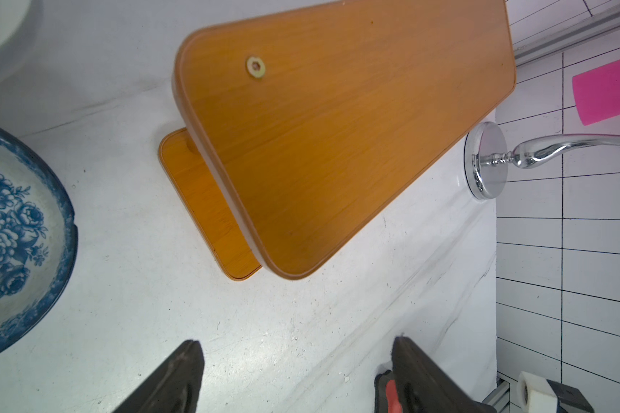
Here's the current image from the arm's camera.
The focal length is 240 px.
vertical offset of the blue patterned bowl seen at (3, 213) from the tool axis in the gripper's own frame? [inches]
Up: 0.8 inches
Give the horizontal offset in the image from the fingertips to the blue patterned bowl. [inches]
Left: 6.9 inches
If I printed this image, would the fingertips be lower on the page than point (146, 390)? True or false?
False
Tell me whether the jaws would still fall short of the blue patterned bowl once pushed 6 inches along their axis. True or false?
False
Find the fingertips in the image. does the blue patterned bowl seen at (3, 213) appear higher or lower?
Higher
